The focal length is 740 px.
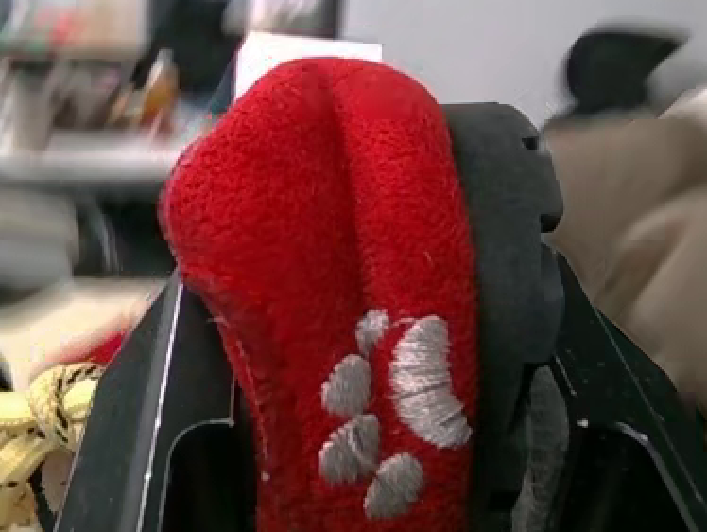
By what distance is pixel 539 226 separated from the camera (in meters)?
0.076

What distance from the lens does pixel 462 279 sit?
0.067 metres

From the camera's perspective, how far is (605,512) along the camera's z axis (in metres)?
0.067

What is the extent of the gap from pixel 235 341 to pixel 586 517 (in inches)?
1.37

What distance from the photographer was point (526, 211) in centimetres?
7.6

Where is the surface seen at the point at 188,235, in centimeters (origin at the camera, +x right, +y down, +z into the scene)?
(-1.5, -0.3, 6.6)

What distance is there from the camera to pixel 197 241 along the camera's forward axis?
0.213 feet

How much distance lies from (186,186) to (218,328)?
14 millimetres

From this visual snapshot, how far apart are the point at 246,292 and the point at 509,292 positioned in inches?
0.97

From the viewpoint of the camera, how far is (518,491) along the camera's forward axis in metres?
0.070

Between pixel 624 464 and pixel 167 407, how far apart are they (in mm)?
39

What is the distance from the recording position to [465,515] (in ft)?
0.224

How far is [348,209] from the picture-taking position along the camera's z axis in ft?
0.226

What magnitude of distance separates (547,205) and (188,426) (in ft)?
0.138

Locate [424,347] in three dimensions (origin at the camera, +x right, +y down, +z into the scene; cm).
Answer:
(0.6, 0.7, 6.5)

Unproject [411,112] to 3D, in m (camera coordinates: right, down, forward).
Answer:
(0.006, -0.016, 0.076)

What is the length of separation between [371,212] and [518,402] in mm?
22

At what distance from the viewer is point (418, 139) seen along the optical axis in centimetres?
7.3
